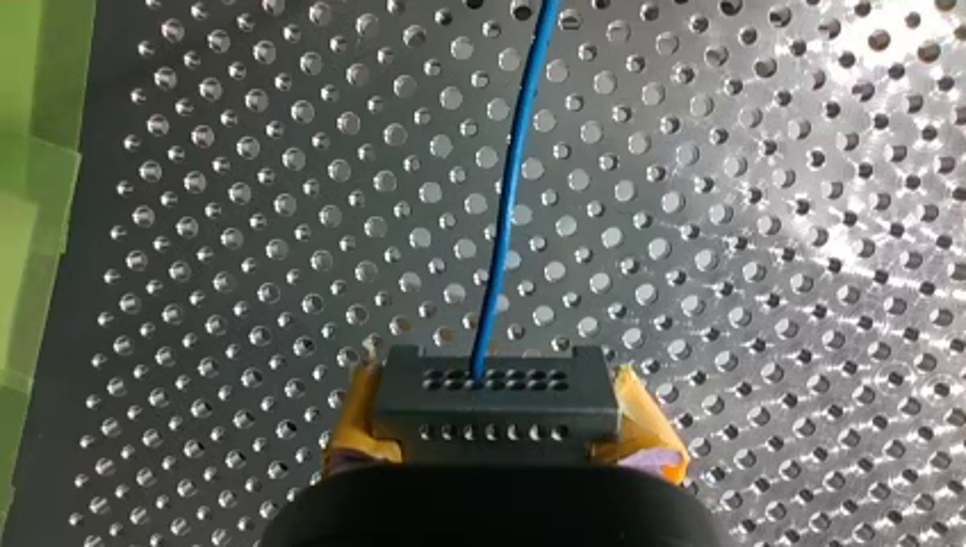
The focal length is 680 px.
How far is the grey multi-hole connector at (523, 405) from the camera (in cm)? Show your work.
Real size ≈ 4.1 cm
Opposite edges: (374, 405), (616, 405)
Size in pixels = 616 - 374 = 242 px
Depth = focal length × real size / size in pixels = 680 × 4.1 / 242 = 11.5 cm
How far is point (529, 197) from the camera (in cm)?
28.9
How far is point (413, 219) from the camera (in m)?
0.294
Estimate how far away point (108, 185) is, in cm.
30.0
